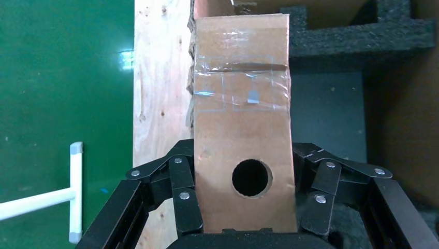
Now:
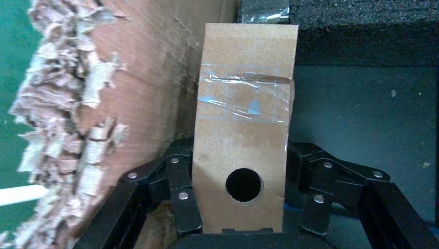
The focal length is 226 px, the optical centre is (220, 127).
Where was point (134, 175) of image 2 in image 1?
on the gripper
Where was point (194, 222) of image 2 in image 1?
on the gripper
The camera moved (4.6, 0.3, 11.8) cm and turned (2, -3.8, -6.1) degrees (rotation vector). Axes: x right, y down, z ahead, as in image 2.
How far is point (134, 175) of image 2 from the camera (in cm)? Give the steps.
Same point in image 1: it moves with the camera, so can't triangulate
Estimated depth ≈ 10.9 cm
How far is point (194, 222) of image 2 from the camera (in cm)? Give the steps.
Same point in image 1: it moves with the camera, so can't triangulate
Estimated depth ≈ 8.3 cm
